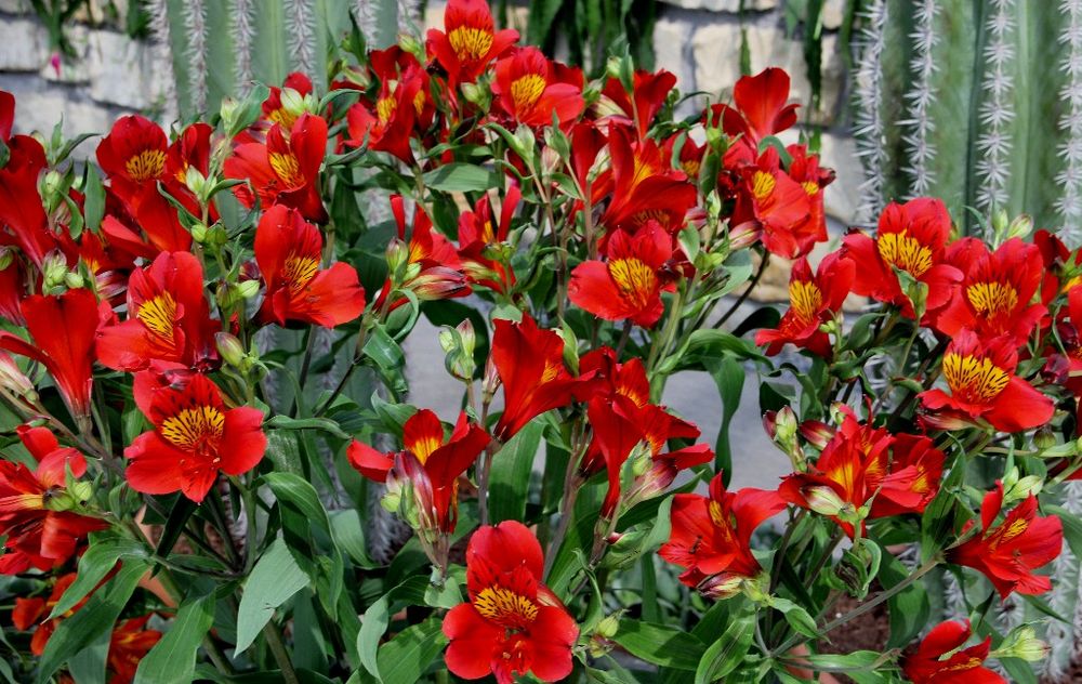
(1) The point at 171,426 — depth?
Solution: roughly 762 mm
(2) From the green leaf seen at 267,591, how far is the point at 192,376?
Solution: roughly 116 mm
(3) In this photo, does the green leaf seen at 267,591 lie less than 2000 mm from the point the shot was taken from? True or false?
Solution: true
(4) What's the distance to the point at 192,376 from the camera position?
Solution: roughly 760 mm
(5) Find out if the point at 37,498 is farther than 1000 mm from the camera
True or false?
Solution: false
